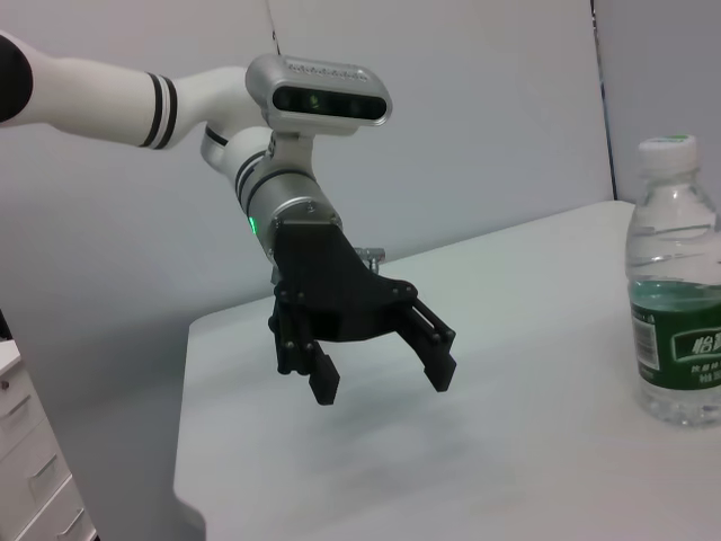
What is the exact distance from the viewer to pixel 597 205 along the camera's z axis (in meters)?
0.942

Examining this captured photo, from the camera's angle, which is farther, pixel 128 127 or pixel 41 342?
pixel 41 342

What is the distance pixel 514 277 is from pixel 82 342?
0.530 metres

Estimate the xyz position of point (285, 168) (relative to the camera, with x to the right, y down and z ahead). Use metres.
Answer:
(-0.058, -0.073, 0.479)

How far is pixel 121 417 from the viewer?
0.888 m

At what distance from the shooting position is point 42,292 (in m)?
0.824

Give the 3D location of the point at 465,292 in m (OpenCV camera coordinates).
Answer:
(0.107, 0.022, 0.748)

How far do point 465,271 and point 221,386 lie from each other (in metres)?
0.320

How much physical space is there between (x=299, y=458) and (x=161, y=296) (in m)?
0.419

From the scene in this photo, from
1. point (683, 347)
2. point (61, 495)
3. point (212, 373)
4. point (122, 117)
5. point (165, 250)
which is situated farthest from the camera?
point (61, 495)

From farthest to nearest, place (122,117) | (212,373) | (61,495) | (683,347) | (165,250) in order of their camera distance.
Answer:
(61,495) > (165,250) > (212,373) > (122,117) > (683,347)

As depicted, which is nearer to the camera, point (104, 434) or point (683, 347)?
point (683, 347)

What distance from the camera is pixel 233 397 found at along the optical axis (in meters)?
0.628

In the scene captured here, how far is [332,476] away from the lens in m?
0.474

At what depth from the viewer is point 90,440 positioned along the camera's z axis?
0.889 m

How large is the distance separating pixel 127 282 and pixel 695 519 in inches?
26.75

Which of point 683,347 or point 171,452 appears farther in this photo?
point 171,452

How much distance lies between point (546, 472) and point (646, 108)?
0.568 meters

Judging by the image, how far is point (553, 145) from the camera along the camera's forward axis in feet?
3.021

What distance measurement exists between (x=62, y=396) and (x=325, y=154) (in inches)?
17.67

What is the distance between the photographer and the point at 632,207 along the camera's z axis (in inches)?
35.16

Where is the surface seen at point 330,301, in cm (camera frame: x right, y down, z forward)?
(-2.2, 1.7, 40.4)

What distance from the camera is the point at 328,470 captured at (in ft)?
1.578
